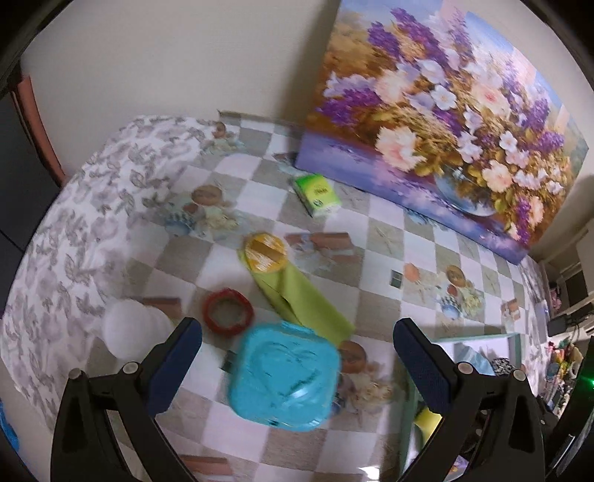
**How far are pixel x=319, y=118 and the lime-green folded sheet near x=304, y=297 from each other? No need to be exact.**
0.26 meters

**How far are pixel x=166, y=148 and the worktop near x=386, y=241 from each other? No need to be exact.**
0.44 meters

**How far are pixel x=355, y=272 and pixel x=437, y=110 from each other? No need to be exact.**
0.28 meters

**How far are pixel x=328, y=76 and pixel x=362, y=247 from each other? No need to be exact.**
0.26 meters

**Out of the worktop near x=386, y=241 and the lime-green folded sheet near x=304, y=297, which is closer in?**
the lime-green folded sheet

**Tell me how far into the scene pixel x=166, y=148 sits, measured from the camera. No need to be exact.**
0.36 meters

